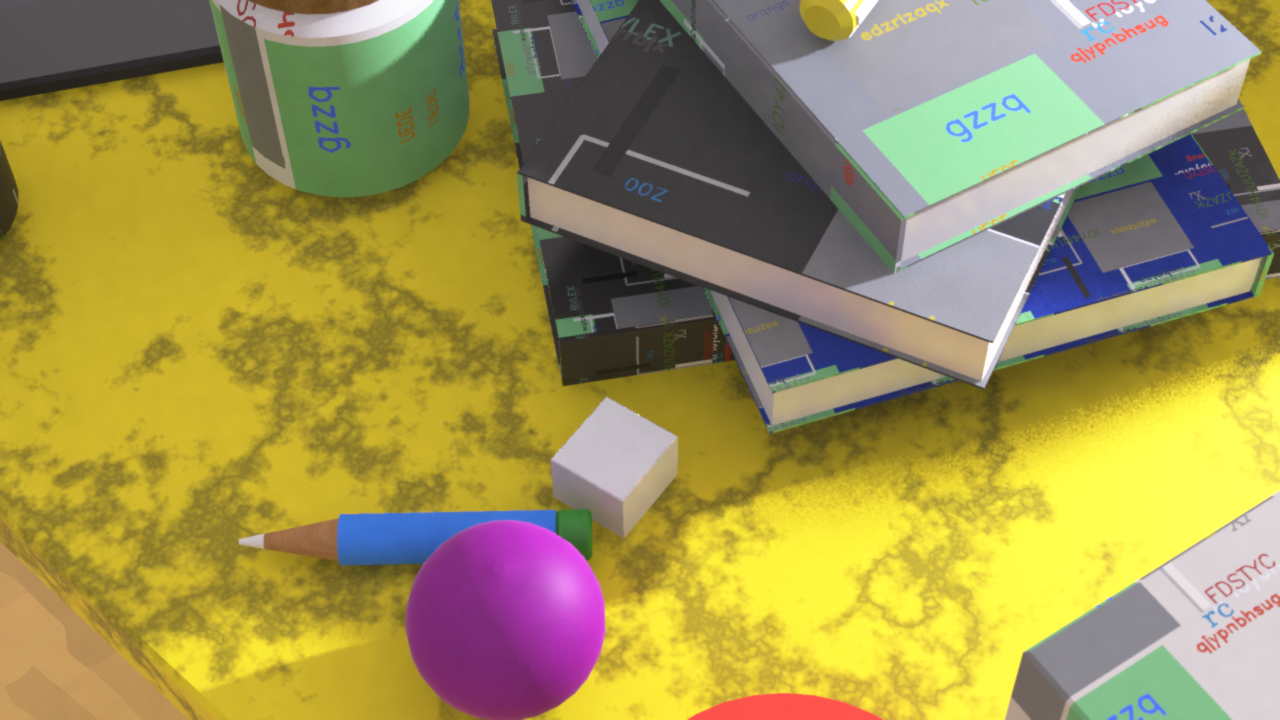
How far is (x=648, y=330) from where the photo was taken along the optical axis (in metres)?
0.66

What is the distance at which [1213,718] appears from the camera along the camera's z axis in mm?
360

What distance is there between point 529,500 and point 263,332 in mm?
113

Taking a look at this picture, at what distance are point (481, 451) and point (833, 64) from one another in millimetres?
164

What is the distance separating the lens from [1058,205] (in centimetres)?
62.5

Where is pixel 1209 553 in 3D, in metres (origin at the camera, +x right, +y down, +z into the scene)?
(0.105, 0.036, 0.380)

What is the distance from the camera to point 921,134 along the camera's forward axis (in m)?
0.61

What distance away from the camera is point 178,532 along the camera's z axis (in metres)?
0.64

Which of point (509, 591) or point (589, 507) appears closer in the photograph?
point (509, 591)

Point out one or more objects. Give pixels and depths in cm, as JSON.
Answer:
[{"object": "ball", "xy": [505, 620], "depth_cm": 55.8}]

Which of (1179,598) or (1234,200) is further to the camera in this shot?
(1234,200)

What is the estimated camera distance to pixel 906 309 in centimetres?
60.1

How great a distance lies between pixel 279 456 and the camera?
2.153ft

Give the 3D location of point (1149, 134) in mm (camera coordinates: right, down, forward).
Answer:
(157, -69, 633)

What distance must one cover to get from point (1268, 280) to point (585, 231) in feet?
0.77

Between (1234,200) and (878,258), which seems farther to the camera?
(1234,200)

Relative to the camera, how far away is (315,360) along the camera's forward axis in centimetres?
67.9

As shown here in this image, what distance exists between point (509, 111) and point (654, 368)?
0.424 ft
